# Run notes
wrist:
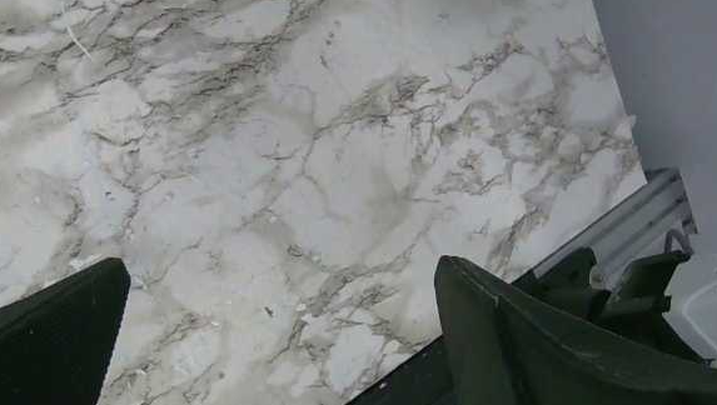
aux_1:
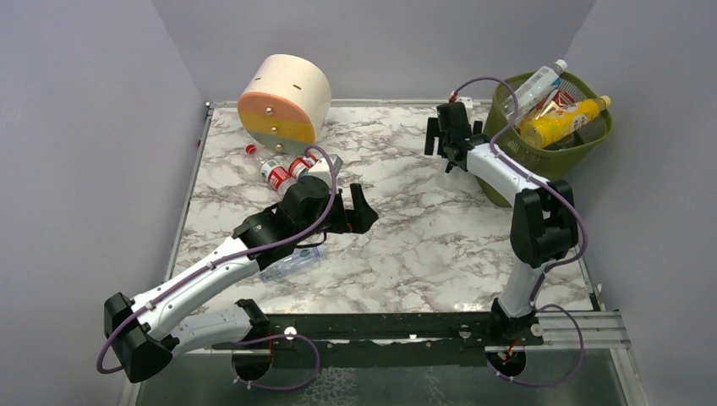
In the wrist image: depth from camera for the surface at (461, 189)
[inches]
19.8 inches
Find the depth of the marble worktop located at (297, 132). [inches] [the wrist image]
15.9 inches
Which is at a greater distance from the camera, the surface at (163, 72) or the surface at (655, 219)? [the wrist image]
the surface at (655, 219)
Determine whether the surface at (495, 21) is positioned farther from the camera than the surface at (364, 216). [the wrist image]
yep
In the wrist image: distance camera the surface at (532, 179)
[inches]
22.2 inches
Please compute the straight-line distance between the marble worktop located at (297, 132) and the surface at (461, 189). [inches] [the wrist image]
6.9 inches
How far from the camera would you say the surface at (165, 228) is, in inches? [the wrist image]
13.4 inches
